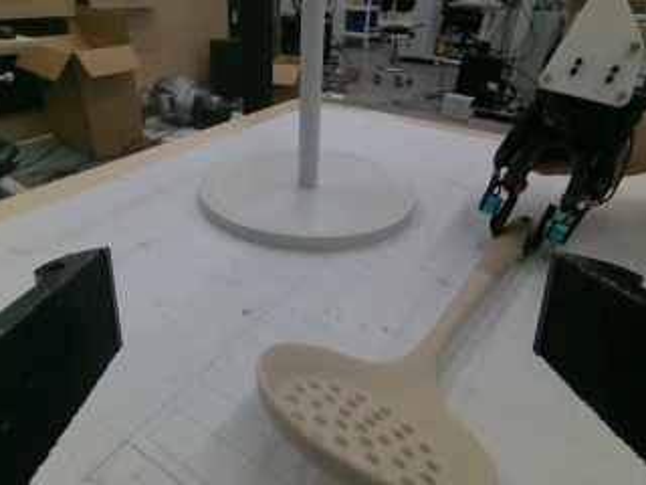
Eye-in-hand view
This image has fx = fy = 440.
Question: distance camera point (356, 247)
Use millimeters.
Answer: 359 millimetres

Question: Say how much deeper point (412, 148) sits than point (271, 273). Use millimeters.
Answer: 269 millimetres

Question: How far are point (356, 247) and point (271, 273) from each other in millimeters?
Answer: 78 millimetres

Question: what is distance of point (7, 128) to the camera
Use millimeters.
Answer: 2163 millimetres

